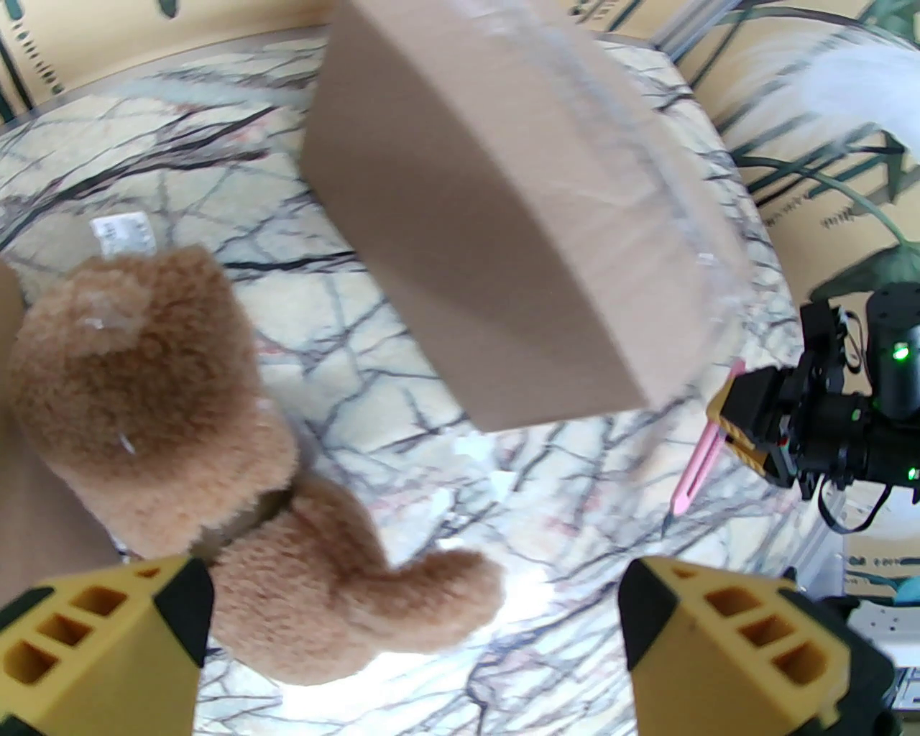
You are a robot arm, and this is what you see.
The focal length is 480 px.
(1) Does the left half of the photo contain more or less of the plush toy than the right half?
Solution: more
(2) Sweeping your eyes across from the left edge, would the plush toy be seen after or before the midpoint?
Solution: before
